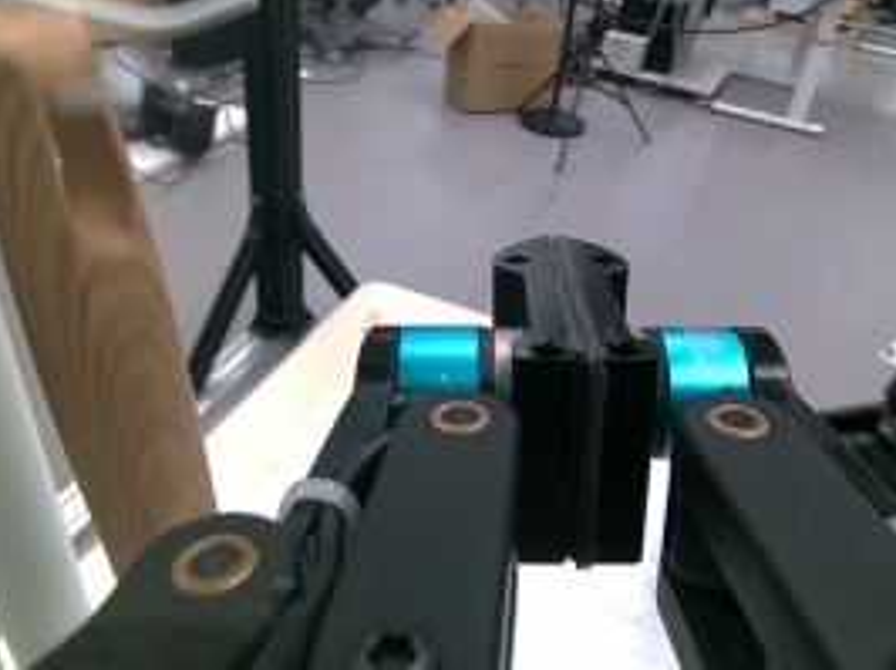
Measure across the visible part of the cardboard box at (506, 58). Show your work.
True span ≈ 44.5 cm
Edge pixels: (449, 58), (557, 58)
Apparent span = 557 - 449 = 108 px
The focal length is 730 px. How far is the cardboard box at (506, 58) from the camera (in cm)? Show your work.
Distance from the camera = focal length * true span / apparent span = 730 * 44.5 / 108 = 300.8 cm
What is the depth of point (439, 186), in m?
2.432
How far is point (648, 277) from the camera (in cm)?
208.2
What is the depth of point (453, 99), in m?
3.119
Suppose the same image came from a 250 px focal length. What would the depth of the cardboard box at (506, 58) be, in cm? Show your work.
Distance from the camera = focal length * true span / apparent span = 250 * 44.5 / 108 = 103.0 cm
